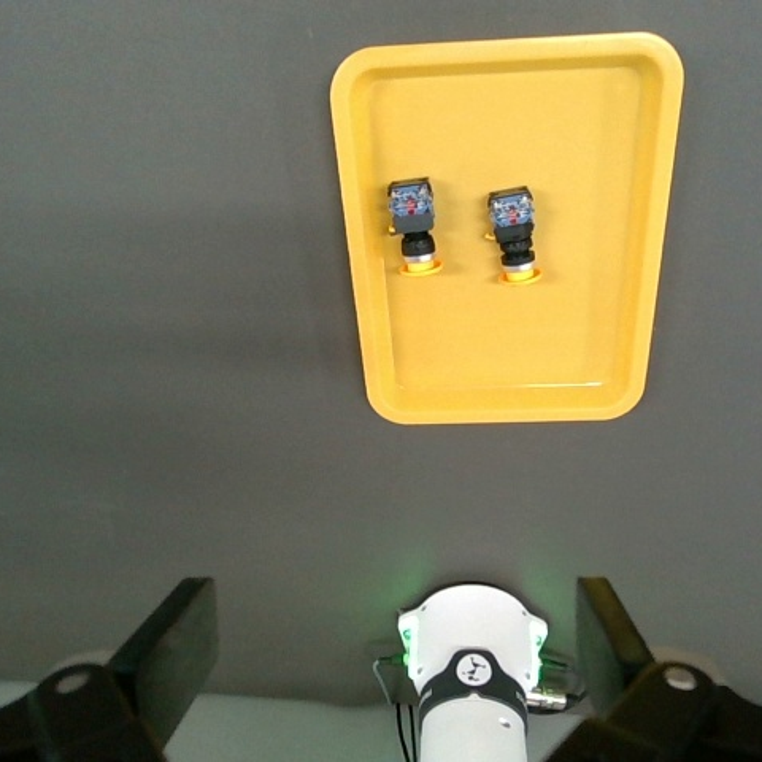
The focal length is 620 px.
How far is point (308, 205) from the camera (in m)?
0.540
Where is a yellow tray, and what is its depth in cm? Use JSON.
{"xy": [567, 118], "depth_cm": 49.0}
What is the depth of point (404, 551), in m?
0.740
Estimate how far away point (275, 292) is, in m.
0.583
